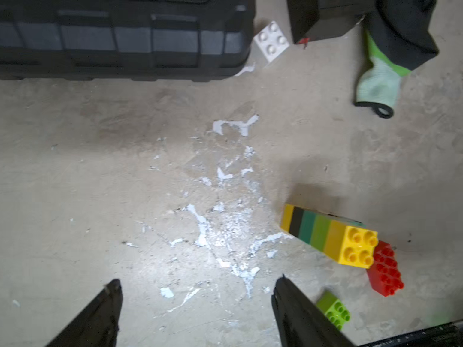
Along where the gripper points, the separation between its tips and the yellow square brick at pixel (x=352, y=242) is 0.067 m.
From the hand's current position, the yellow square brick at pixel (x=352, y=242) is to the right.
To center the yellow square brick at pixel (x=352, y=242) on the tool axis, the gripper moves 0.126 m to the right and 0.035 m down.
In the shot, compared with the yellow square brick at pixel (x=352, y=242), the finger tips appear lower.
